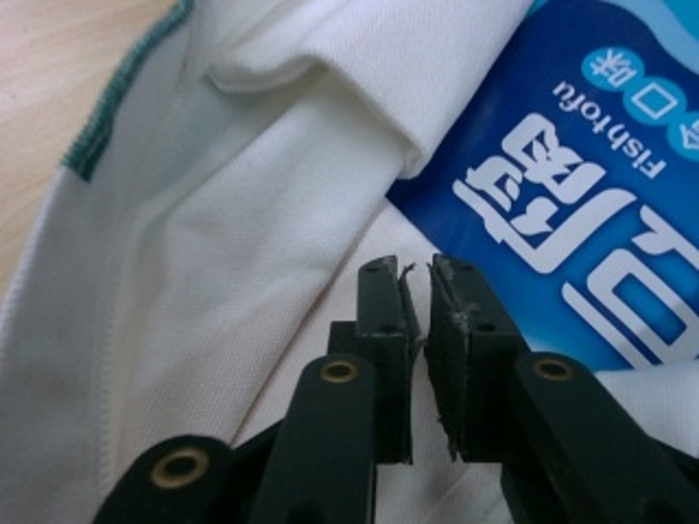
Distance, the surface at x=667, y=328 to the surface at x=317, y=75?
12.2 cm
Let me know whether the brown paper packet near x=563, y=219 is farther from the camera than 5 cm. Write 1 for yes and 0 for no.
The camera can't see the brown paper packet from here.
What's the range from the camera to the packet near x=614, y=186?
12.5 cm
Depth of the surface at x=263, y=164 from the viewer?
14.2 cm
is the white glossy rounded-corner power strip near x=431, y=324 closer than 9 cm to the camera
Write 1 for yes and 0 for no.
The camera can't see the white glossy rounded-corner power strip from here.
